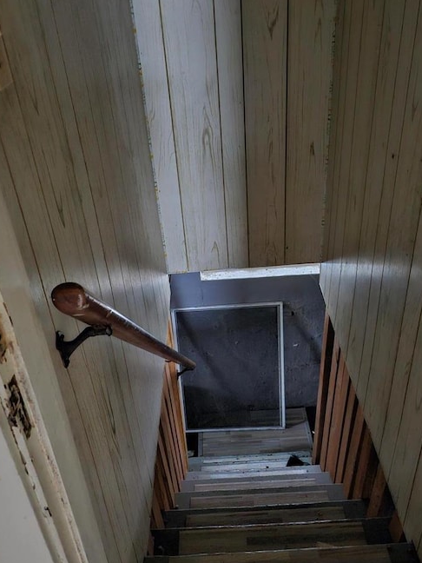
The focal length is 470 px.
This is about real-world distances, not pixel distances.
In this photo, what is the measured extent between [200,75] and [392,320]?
139cm

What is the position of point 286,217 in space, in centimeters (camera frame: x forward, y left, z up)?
(259, -42, 35)

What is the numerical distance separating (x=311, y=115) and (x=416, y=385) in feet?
4.64

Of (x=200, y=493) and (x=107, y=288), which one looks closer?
(x=107, y=288)

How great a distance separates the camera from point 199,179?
2.46 metres

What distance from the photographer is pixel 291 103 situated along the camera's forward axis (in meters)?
2.21

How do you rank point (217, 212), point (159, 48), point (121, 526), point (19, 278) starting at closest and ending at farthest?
point (19, 278)
point (121, 526)
point (159, 48)
point (217, 212)

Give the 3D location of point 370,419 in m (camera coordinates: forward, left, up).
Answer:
(1.89, -0.65, -0.57)

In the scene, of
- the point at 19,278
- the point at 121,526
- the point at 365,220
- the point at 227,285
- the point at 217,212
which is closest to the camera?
the point at 19,278

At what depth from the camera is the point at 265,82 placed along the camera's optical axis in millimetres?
2157

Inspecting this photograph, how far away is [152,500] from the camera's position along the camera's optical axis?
1.99 metres

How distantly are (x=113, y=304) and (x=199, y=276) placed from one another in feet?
8.69

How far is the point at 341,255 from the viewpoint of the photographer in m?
2.29

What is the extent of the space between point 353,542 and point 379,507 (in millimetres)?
259

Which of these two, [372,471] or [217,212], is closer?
[372,471]

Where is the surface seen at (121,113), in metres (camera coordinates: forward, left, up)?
(1.71, 0.32, 0.61)

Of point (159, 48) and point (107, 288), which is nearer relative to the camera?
point (107, 288)

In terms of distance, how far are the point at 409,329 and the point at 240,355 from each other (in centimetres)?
311

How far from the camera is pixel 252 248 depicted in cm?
271

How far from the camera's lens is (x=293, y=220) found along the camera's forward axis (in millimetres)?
2592

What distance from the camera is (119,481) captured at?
1.31 m

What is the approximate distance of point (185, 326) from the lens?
427 centimetres

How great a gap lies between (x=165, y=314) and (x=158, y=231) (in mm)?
602
